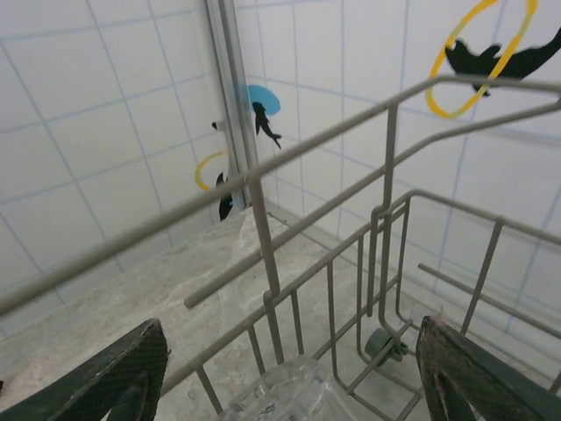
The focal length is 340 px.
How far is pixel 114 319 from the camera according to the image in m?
0.392

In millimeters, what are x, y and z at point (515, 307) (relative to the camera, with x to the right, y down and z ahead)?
(225, 93, 328)

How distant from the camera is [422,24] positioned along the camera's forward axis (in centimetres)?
28.2

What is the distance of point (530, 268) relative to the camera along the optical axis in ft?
0.996

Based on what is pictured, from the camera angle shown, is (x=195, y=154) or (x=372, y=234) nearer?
(x=372, y=234)

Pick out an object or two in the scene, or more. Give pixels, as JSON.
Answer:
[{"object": "clear cup", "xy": [280, 395]}]

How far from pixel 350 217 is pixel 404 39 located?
227mm

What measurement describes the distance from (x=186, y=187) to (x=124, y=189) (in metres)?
0.094

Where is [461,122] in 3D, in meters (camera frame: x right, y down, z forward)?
(0.153, -0.077, 0.294)

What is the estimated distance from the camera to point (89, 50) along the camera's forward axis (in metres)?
0.387

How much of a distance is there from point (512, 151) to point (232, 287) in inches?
12.45

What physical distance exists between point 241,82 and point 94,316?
36.2cm

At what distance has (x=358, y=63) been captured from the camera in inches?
13.62

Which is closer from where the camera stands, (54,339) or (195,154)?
(54,339)

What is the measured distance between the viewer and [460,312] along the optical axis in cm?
36.5

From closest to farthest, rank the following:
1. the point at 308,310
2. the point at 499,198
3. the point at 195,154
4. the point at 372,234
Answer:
1. the point at 372,234
2. the point at 499,198
3. the point at 308,310
4. the point at 195,154

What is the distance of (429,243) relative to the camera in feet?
1.235

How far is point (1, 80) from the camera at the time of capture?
0.348m
